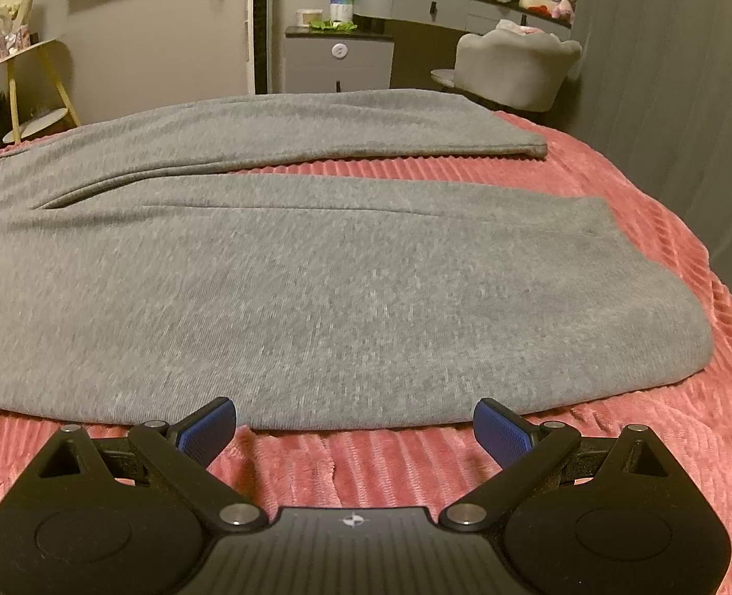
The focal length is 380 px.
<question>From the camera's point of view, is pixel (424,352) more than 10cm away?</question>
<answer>Yes</answer>
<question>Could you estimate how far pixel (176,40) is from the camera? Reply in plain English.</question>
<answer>The z-distance from the camera to pixel (176,40) is 140.2cm.</answer>
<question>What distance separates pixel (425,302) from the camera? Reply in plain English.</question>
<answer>In this image, the depth of pixel (425,302) is roughly 22.1cm.</answer>
